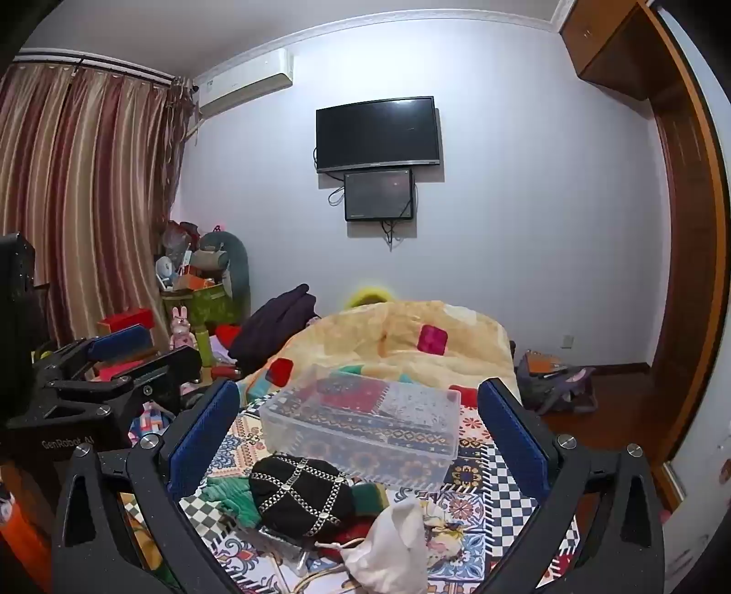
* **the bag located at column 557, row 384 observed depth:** 112.4 centimetres.
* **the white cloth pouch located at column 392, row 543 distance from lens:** 16.3 centimetres.
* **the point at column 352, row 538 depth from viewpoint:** 20.7 centimetres.
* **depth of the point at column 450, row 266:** 156.9 centimetres.
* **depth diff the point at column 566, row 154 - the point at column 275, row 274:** -71.7 centimetres.
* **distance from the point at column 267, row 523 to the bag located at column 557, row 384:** 145.0 centimetres.
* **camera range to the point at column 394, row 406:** 53.6 centimetres.
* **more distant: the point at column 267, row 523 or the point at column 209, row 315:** The point at column 209, row 315.
